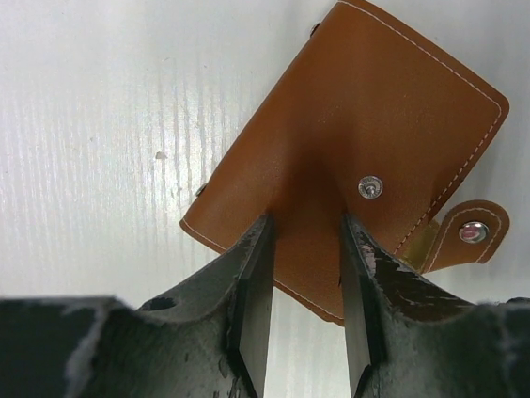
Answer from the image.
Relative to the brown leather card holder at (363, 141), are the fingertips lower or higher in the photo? lower
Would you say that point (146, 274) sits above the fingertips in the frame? no
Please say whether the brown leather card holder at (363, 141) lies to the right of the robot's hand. yes
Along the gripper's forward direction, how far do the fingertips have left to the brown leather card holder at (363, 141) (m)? 0.02
